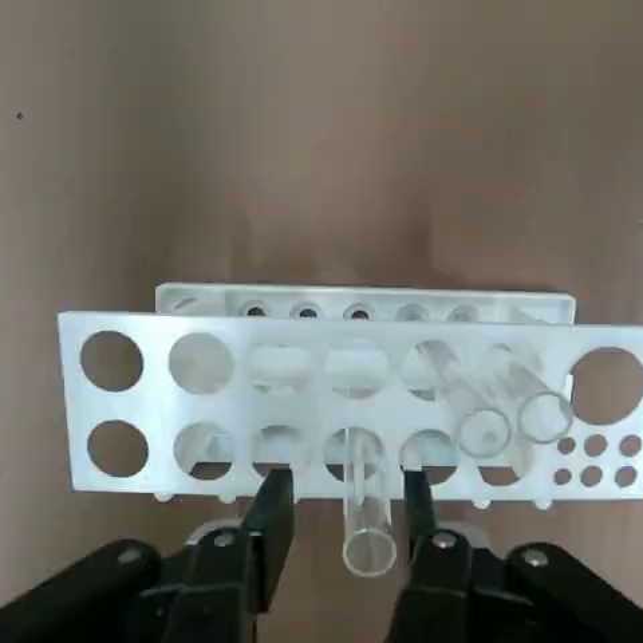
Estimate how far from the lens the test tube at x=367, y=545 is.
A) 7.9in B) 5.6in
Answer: B) 5.6in
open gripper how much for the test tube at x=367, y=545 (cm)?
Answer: 1.4cm
